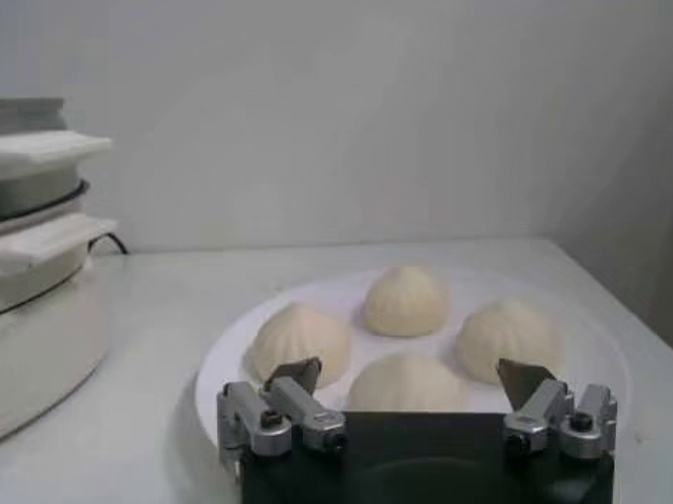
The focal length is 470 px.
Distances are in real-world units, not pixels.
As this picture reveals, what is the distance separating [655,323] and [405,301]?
596mm

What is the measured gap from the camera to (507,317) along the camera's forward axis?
0.342 meters

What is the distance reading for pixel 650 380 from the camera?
13.31 inches

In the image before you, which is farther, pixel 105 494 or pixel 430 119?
pixel 430 119

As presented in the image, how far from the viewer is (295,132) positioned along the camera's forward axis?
65.6cm

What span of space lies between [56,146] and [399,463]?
300mm

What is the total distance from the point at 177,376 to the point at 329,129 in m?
0.385

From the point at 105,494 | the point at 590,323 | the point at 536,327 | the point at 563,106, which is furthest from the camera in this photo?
the point at 563,106

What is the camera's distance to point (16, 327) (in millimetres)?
339

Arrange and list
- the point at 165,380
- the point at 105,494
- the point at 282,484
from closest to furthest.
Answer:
the point at 282,484, the point at 105,494, the point at 165,380

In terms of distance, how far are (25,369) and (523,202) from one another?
0.617m

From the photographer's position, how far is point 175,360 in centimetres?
43.5

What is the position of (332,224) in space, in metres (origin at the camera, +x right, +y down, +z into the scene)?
(-0.004, -0.040, 0.700)

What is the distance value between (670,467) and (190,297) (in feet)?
1.592

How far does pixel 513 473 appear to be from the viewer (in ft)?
0.418

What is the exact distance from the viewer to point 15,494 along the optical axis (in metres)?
0.309

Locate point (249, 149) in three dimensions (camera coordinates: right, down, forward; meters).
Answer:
(-0.119, -0.143, 0.669)

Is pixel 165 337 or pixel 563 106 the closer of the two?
pixel 165 337

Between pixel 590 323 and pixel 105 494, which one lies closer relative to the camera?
pixel 105 494

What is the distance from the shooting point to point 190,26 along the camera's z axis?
0.620m

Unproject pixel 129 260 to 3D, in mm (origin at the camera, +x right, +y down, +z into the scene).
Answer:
(-297, 13, 713)

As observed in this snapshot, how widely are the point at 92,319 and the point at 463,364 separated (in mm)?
310

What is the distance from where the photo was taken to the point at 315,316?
1.209 feet
